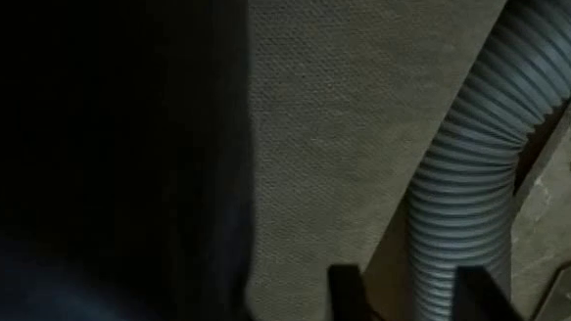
> Say the depth of the grey hose at (461, 193).
Roughly 81.9 centimetres from the viewpoint.
> Say the depth of the point at (564, 55).
Roughly 79.0 centimetres from the viewpoint.
> Say the depth of the point at (389, 72).
Roughly 44.0 centimetres from the viewpoint.
> Say the depth of the point at (555, 148).
Roughly 95.7 centimetres from the viewpoint.
> Say the depth of the point at (565, 40).
Roughly 78.4 centimetres from the viewpoint.
> Say the depth of the point at (361, 165).
Roughly 47.1 centimetres from the viewpoint.
> Distance of the point at (441, 109) from camera < 20 centimetres? Return a boolean.
False
